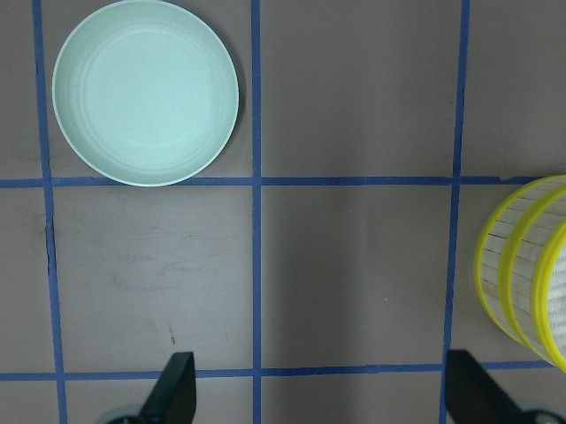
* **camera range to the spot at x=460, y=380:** 13 cm
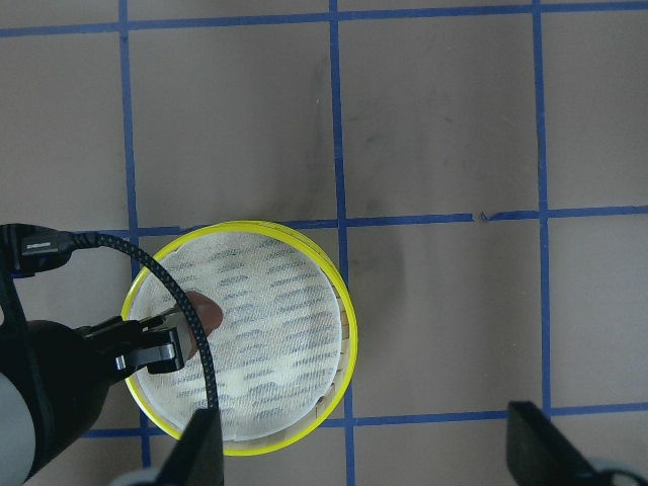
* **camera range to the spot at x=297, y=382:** 47 cm
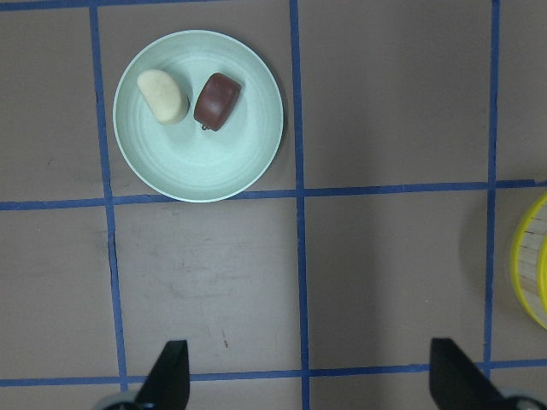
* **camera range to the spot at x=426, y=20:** 48 cm
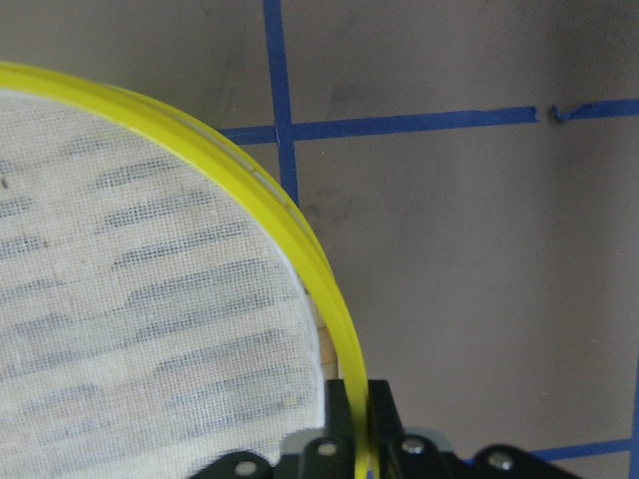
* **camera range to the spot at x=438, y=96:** 28 cm
